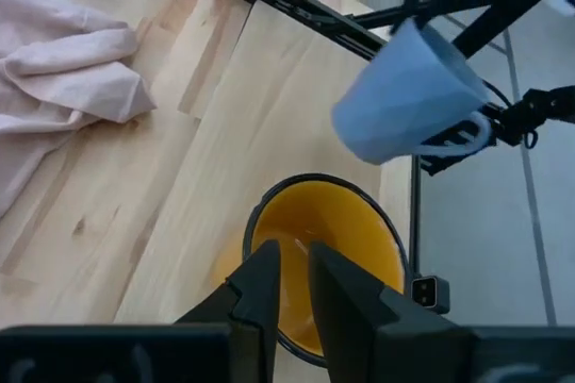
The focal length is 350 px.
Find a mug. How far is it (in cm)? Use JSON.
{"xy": [417, 92], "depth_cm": 25.1}
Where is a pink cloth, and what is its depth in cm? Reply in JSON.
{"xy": [25, 78], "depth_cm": 38.6}
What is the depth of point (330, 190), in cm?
22.8
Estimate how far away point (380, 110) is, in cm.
27.5
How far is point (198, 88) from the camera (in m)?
0.511
